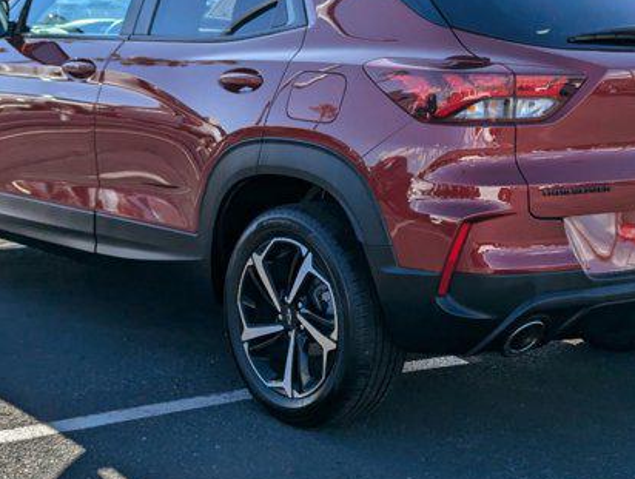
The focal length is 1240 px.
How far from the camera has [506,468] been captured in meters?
3.93

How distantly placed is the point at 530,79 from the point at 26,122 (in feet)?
8.14

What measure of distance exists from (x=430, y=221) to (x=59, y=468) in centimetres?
139

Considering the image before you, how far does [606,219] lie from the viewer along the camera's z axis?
376 cm

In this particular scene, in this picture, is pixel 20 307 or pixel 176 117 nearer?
pixel 176 117

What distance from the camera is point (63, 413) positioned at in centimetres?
436

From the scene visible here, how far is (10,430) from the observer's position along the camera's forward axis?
419 centimetres

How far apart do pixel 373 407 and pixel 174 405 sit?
77 cm

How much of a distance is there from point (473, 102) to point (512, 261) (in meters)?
0.48

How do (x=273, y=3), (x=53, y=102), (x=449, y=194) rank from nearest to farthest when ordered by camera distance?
1. (x=449, y=194)
2. (x=273, y=3)
3. (x=53, y=102)

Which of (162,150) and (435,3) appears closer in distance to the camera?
(435,3)

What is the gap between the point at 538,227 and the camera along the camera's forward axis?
365 centimetres

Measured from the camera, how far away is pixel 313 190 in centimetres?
421

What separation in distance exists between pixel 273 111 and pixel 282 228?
0.39m

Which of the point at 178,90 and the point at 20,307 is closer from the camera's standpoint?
the point at 178,90

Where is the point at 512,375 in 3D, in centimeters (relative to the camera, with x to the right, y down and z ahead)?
(76, 53, 482)

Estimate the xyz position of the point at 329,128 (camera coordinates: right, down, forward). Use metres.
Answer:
(0.04, -0.35, 3.89)

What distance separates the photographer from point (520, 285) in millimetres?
3641

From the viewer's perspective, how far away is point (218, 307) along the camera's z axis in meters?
5.72

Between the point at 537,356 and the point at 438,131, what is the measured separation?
172 centimetres

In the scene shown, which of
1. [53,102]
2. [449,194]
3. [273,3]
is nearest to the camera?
[449,194]

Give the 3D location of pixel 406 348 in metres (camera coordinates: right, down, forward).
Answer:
(0.28, 0.34, 3.90)

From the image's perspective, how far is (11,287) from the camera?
20.0 ft
